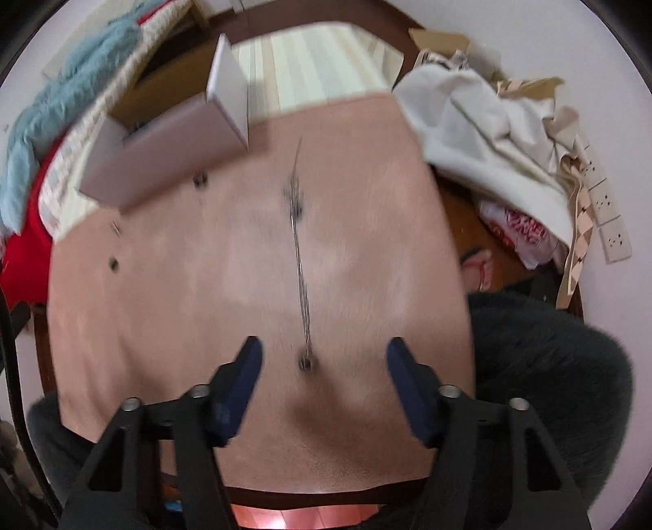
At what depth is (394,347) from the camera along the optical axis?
10.4 centimetres

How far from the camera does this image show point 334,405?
153 mm

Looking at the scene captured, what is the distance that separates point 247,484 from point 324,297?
174mm

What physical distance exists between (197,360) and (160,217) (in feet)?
0.453

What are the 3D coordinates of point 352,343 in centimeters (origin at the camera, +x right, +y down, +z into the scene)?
(1.8, 4.3, 15.8)

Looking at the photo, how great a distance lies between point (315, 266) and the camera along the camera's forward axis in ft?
0.557

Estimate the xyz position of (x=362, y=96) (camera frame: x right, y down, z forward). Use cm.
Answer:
(3.5, -16.9, 18.9)

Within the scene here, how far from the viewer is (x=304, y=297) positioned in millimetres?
167

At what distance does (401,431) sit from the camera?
0.143 meters

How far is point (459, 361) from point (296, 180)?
17.7 centimetres

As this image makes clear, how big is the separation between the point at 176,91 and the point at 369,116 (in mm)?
223

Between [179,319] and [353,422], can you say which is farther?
[179,319]

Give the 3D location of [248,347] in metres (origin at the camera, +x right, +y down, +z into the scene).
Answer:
(-0.032, 0.030, 0.100)

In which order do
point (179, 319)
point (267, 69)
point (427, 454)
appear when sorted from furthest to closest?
1. point (267, 69)
2. point (179, 319)
3. point (427, 454)

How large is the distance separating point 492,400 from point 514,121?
561 mm

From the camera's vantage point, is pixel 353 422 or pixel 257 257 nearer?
pixel 353 422

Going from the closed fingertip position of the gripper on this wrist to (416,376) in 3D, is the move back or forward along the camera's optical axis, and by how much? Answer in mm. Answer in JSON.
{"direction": "back", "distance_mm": 45}

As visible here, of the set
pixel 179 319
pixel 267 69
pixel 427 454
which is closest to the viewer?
pixel 427 454

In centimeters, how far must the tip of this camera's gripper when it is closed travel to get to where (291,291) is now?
5.4

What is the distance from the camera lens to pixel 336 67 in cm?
20.1

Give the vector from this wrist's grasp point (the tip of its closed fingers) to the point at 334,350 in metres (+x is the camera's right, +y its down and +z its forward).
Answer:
(0.005, 0.011, 0.030)

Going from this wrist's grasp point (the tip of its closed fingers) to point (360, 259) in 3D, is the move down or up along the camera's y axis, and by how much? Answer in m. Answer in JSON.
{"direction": "up", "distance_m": 0.049}

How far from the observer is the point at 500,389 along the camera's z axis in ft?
0.439

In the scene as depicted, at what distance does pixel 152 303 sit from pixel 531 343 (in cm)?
31.4

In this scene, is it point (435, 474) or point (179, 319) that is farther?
point (179, 319)

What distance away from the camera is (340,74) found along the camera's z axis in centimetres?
19.8

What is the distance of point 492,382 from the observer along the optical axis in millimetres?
143
